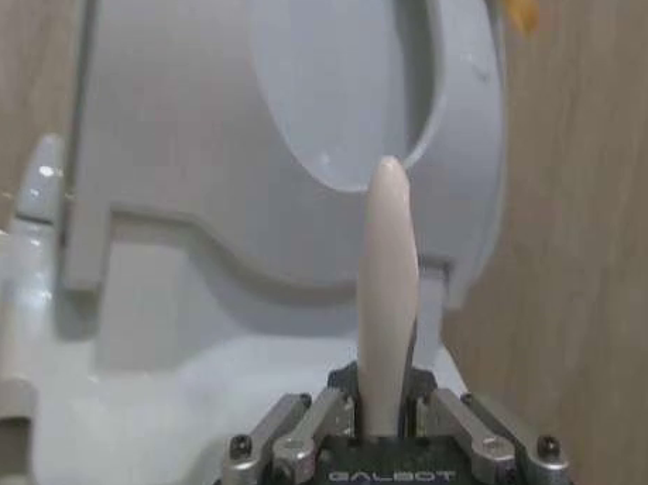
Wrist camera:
Distance of the spot at column 571, row 34 from the lens? Roughly is fine. Reply in plain English.
Answer:
The photo places the spot at column 571, row 34 at a depth of 0.70 m.
Compare the depth of the spot at column 174, row 398 and the spot at column 456, row 144; which is closer to the camera? Reply in plain English.
Answer:
Depth-wise, of the spot at column 174, row 398 and the spot at column 456, row 144, the nearer is the spot at column 174, row 398.
Based on this photo, what's the distance between the spot at column 617, row 183 and the spot at column 456, row 144? Roughly is fine. Reply in plain English.
Answer:
Taking depth into account, the spot at column 617, row 183 and the spot at column 456, row 144 are 0.36 m apart.
What's the camera's distance to the spot at column 617, row 183? Roughly is fine. Reply in plain English.
Answer:
Along the camera's viewing axis, the spot at column 617, row 183 is 0.63 m out.
Tell me the distance from the viewpoint to the spot at column 61, row 167. Roughly is fine. Reply in plain English.
Answer:
As far as I can tell, the spot at column 61, row 167 is 0.29 m from the camera.
Depth reading at the spot at column 216, row 444? Roughly is fine. Reply in plain English.
Answer:
The range from the camera to the spot at column 216, row 444 is 0.33 m.
In this picture, how far from the camera is the spot at column 202, row 26? Roughly is fine. Reply in plain English.
Answer:
From the lens, the spot at column 202, row 26 is about 0.31 m away.
